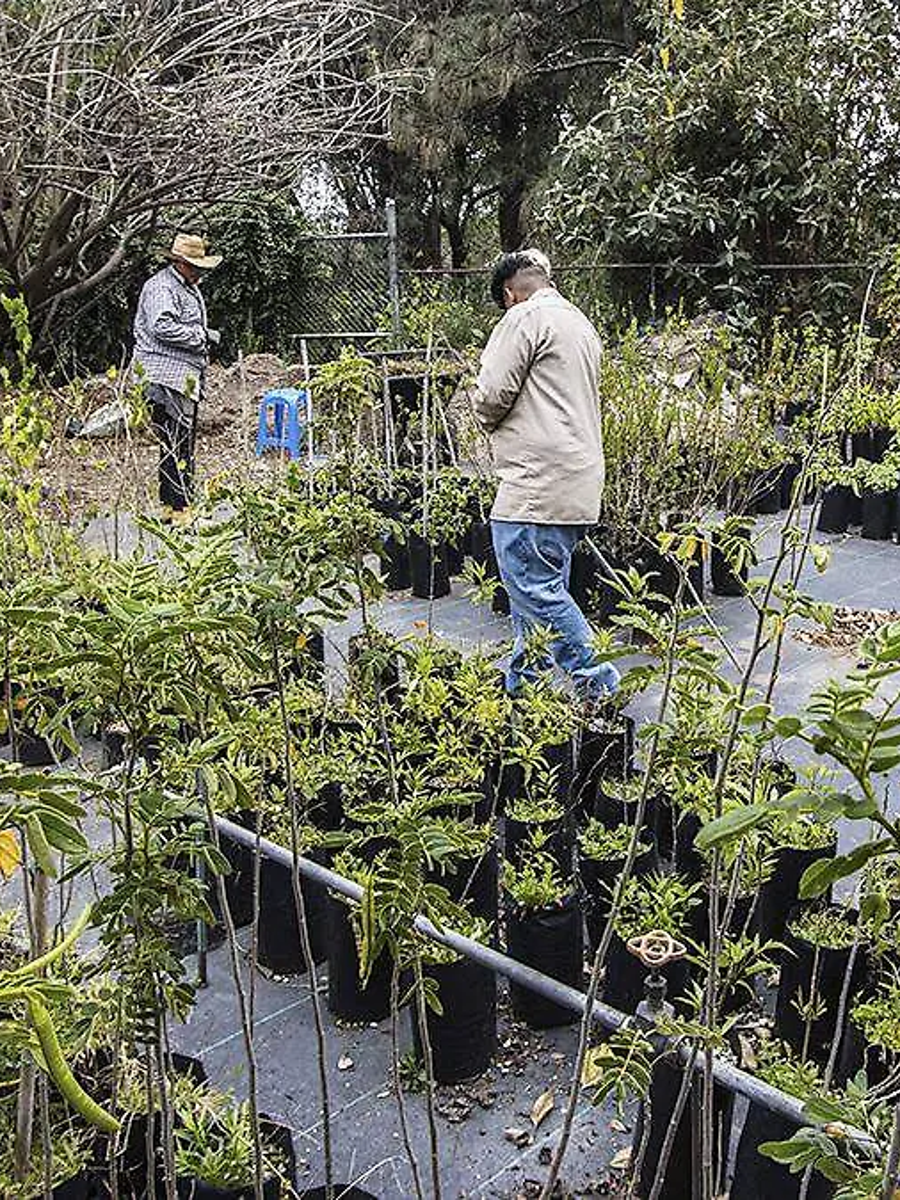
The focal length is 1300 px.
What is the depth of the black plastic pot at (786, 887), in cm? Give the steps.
Edge pixels: (783, 848), (783, 940)
Physical size ≈ 20.9 cm
Size in the image = 940 − 848 = 92 px
Distance = focal length × physical size / size in the image = 1300 × 20.9 / 92 = 295.3 cm
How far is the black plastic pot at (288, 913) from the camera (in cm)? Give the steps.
Edge pixels: (286, 865), (282, 976)
Physical size ≈ 25.8 cm
Size in the image = √((286 − 282)² + (976 − 865)²) = 111 px
Distance = focal length × physical size / size in the image = 1300 × 25.8 / 111 = 302.2 cm
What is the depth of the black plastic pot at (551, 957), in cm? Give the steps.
Edge pixels: (540, 910), (552, 1029)
Physical size ≈ 25.4 cm
Size in the image = √((552 − 540)² + (1029 − 910)²) = 120 px
Distance = focal length × physical size / size in the image = 1300 × 25.4 / 120 = 275.2 cm
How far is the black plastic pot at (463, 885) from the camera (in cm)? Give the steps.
Edge pixels: (487, 846), (487, 923)
Physical size ≈ 17.9 cm
Size in the image = 923 − 846 = 77 px
Distance = focal length × physical size / size in the image = 1300 × 17.9 / 77 = 302.2 cm
